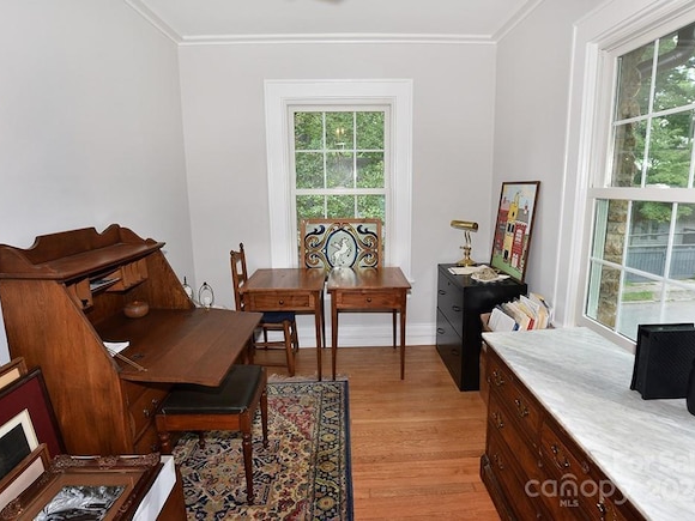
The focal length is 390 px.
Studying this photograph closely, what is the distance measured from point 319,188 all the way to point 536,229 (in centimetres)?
173

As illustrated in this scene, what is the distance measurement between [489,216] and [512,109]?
0.86m

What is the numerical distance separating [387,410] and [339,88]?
7.90 ft

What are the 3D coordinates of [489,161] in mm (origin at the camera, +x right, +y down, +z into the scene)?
(1167, -817, 3216)

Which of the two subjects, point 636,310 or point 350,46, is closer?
point 636,310

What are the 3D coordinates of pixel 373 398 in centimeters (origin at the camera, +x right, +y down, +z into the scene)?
(18, 94, 267)

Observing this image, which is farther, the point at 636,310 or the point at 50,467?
the point at 636,310

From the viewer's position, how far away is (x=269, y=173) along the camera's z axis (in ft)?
10.5

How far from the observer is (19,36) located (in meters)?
1.57

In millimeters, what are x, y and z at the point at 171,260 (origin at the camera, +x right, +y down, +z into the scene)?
(-1278, 0, 2891)

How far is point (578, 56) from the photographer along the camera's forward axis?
1.97 metres

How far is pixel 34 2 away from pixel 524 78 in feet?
8.70

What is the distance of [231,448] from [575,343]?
1.84 metres

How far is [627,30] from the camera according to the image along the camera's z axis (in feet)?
5.40

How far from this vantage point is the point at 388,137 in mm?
3272

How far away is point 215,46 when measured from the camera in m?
3.02

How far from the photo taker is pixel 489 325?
247cm

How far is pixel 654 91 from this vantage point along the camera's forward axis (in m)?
1.61

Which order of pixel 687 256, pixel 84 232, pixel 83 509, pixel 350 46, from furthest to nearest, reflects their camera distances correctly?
pixel 350 46 > pixel 84 232 > pixel 687 256 > pixel 83 509

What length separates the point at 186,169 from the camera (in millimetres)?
3171

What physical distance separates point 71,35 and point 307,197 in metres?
1.85

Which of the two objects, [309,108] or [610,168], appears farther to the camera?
[309,108]

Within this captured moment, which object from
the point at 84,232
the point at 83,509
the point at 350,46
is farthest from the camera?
the point at 350,46
